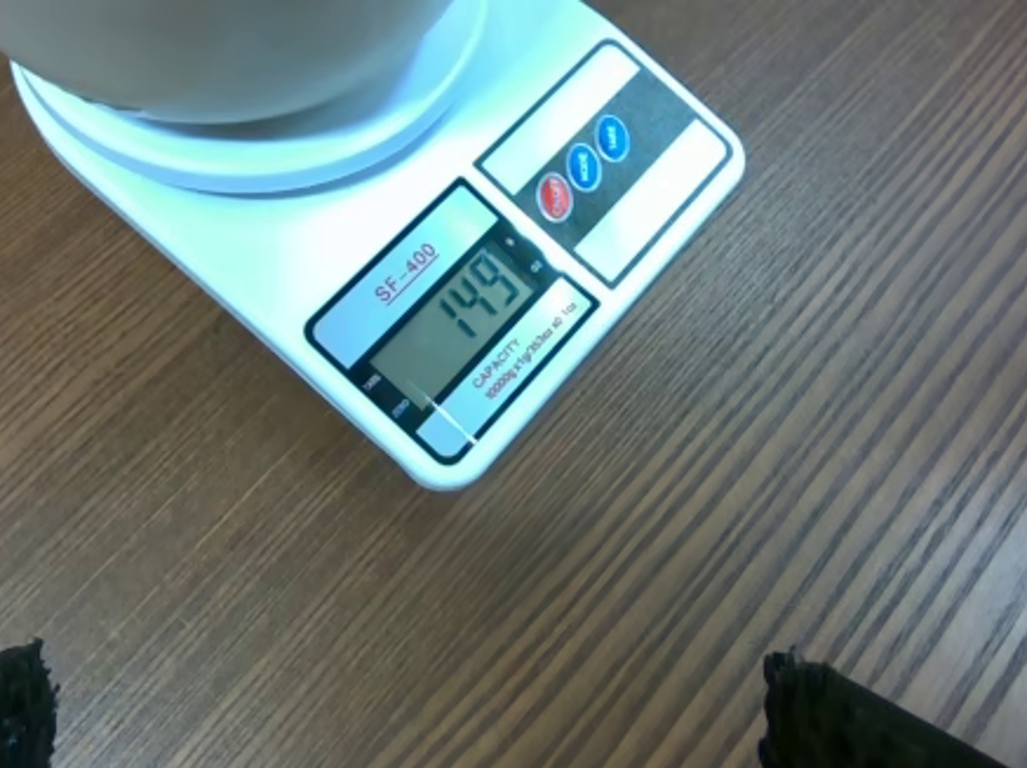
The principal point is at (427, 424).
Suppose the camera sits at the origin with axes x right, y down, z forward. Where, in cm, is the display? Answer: (1.6, -3.7, 21.6)
